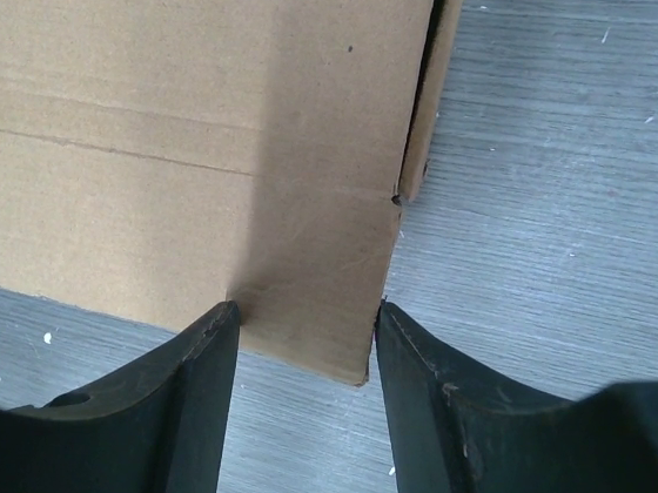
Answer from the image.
Operator: So how far away from us is point (53, 359) in this picture?
(1) 25.8 in
(2) 5.4 in
(3) 11.8 in
(4) 2.5 in
Robot: 3
Operator: So how far away from us is point (353, 19) in this picture?
(1) 2.8 in
(2) 4.8 in
(3) 1.7 in
(4) 8.2 in
Robot: 2
Operator: So how far away from us is point (132, 312) in this picture?
(1) 2.6 in
(2) 3.9 in
(3) 6.1 in
(4) 1.7 in
Robot: 3
Operator: So how far away from us is point (68, 102) in this picture?
(1) 5.5 in
(2) 11.2 in
Robot: 1
Operator: So how far away from us is point (516, 156) in this picture?
(1) 1.5 in
(2) 7.4 in
(3) 0.7 in
(4) 3.4 in
Robot: 2
Operator: So how far away from us is point (434, 18) in this picture?
(1) 4.9 in
(2) 10.6 in
Robot: 1
Operator: distance camera point (509, 143)
(1) 7.4 in
(2) 11.8 in
Robot: 1
Operator: Judging from the image, how far is point (509, 143) from point (353, 19)?
(1) 11.1 in
(2) 3.7 in
(3) 19.1 in
(4) 6.4 in
Robot: 2
